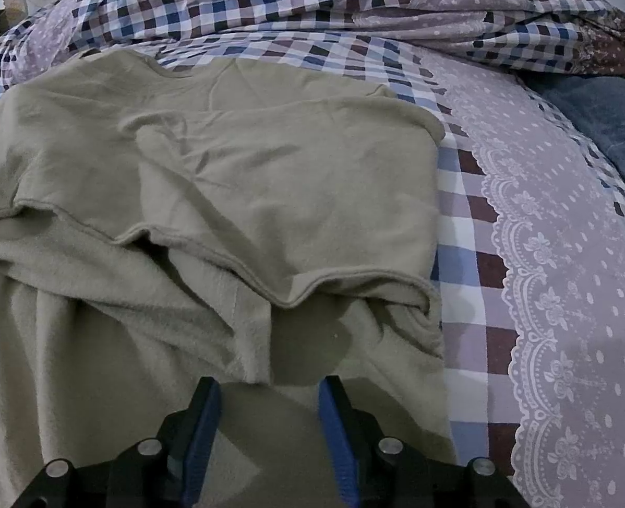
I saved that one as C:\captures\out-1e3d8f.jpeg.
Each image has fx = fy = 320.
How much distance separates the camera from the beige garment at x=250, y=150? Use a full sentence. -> The beige garment at x=250, y=150 has a depth from the camera of 19.1 centimeters.
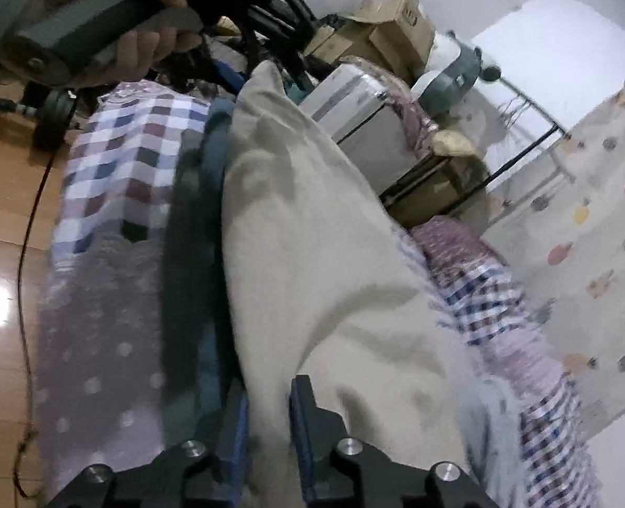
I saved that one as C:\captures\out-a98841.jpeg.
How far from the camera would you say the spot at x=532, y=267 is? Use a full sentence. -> The spot at x=532, y=267 lies at roughly 119.0 centimeters from the camera.
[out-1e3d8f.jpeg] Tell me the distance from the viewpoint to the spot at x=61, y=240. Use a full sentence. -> The spot at x=61, y=240 lies at roughly 12.2 centimeters from the camera.
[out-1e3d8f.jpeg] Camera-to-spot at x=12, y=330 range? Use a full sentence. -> From where the picture was taken, the spot at x=12, y=330 is about 10.4 centimeters away.
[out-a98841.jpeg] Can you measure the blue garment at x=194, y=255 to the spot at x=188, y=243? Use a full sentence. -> The Euclidean distance from the blue garment at x=194, y=255 to the spot at x=188, y=243 measures 1.3 centimeters.
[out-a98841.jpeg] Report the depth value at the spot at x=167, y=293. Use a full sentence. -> Looking through the camera, the spot at x=167, y=293 is about 18.6 centimeters away.
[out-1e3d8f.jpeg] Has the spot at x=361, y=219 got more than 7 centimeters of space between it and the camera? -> yes
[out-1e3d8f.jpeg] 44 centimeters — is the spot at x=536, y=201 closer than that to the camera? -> yes
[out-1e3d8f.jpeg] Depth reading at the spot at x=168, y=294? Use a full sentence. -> Relative to the camera, the spot at x=168, y=294 sits at a depth of 11.9 centimeters.
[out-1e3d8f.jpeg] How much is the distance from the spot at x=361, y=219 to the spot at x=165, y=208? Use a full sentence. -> The real-world distance between the spot at x=361, y=219 and the spot at x=165, y=208 is approximately 9.6 centimeters.
